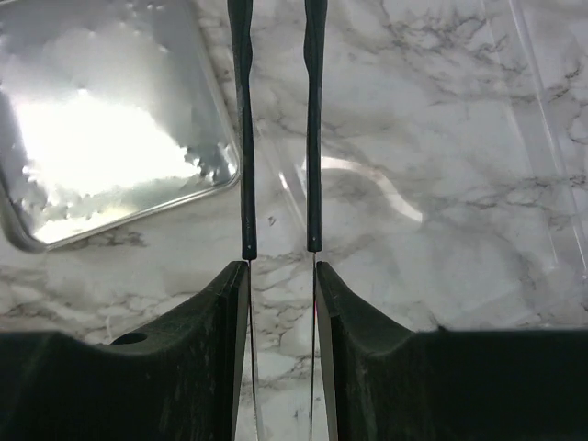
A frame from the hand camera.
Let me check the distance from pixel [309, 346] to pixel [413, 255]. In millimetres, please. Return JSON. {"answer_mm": 124}
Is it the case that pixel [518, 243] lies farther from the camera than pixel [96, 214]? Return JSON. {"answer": true}
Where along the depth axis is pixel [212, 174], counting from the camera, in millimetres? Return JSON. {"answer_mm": 290}
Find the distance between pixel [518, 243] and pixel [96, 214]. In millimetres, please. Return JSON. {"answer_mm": 374}
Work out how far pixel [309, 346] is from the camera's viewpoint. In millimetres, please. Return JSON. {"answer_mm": 320}
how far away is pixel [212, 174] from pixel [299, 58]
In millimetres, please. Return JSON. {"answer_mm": 118}
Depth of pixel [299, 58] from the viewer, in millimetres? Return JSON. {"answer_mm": 292}
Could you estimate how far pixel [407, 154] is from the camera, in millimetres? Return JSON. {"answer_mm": 314}
